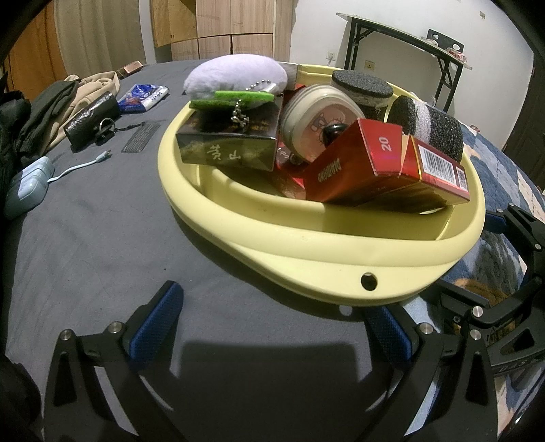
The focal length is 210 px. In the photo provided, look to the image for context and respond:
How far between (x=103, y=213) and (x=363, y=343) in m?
0.19

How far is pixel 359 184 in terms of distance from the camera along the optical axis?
71mm

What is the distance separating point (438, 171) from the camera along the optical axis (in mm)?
65

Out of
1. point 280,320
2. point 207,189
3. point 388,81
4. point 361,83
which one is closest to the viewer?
point 280,320

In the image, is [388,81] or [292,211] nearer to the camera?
[292,211]

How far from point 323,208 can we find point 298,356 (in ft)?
0.23

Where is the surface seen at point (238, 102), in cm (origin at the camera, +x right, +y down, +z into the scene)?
(-1.4, -5.7, 8.3)

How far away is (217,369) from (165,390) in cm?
3.2

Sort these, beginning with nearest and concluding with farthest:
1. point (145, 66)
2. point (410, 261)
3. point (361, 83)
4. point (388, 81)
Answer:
point (410, 261), point (361, 83), point (145, 66), point (388, 81)

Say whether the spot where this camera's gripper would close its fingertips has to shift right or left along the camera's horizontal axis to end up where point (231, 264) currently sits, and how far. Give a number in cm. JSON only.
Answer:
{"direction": "left", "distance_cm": 2.0}

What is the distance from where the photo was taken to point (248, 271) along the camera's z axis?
107mm

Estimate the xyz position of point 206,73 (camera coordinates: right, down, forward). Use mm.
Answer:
(-33, -79, 83)

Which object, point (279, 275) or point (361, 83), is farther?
point (361, 83)

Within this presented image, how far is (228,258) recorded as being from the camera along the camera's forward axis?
111 millimetres

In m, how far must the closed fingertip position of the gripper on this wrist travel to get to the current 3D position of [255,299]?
0.03

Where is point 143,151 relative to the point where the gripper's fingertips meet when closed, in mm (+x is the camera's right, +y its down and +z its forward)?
(-117, -104, 30)

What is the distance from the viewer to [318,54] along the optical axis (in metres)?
1.39

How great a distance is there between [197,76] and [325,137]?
0.07 m

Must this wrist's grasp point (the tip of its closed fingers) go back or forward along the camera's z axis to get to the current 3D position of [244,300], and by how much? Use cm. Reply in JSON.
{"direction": "back", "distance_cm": 3.1}

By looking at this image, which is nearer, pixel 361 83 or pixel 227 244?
pixel 227 244

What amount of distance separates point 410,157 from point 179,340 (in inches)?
5.17

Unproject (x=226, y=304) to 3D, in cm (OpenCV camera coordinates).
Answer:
(-2.1, 3.8, 9.8)

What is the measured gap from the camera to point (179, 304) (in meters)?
0.09

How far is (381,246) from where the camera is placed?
75 mm

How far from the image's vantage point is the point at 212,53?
1.30 m

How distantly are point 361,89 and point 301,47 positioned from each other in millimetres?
1968

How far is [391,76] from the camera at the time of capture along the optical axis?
1257 mm
